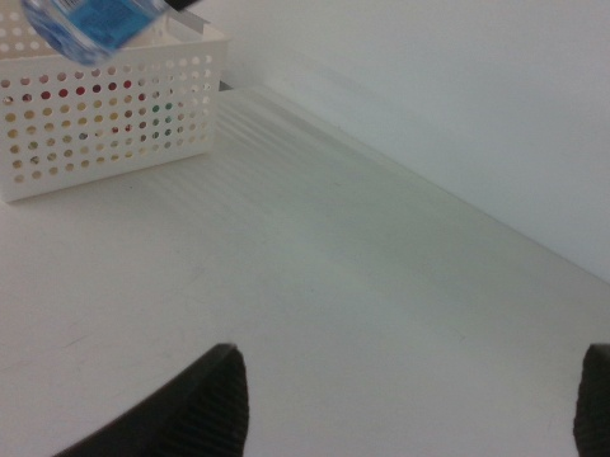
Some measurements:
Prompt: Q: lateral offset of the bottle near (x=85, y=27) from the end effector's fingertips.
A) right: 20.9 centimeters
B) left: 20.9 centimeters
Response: B

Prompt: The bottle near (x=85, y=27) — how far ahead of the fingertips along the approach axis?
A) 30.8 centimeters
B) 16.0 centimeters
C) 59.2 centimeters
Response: A

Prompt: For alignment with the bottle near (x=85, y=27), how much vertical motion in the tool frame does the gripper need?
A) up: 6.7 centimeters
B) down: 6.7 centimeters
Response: A

